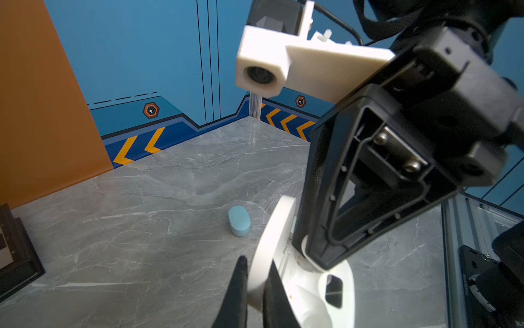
Q1. To grasp the closed pale blue-green oval case at (239, 220), what opening width is needed?
a. 18.9 centimetres b. 8.9 centimetres c. 4.2 centimetres
A1. c

Q2. longest dimension the closed pale blue-green oval case at (239, 220)
a. 11.5 centimetres b. 6.0 centimetres
A2. b

Q3. From where the camera stands, is the closed pale blue-green oval case at (239, 220) or the lid at (273, 236) closer?
a. the lid b. the closed pale blue-green oval case
A3. a

